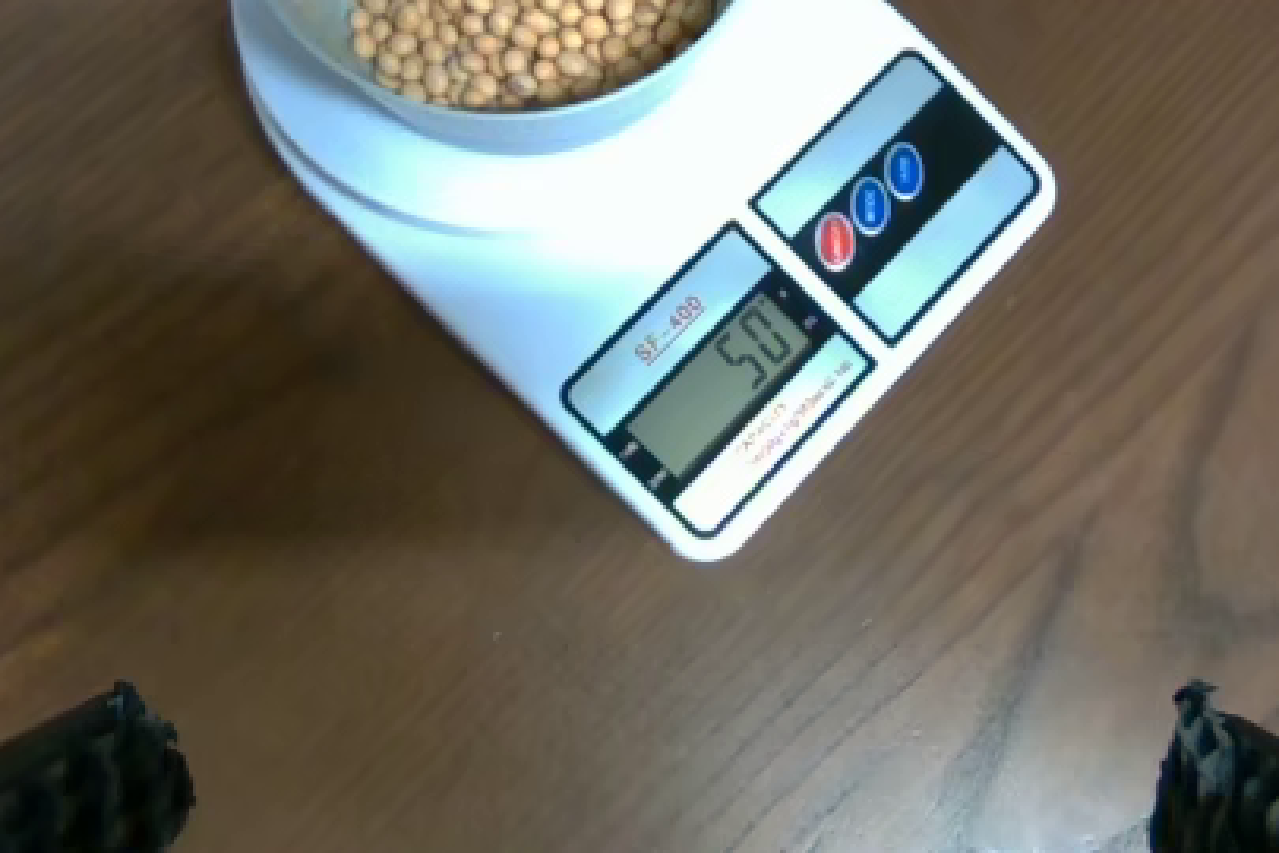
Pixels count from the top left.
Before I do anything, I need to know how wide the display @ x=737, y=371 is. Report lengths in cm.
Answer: 2.0 centimetres
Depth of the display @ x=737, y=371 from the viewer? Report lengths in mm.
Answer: 271 millimetres
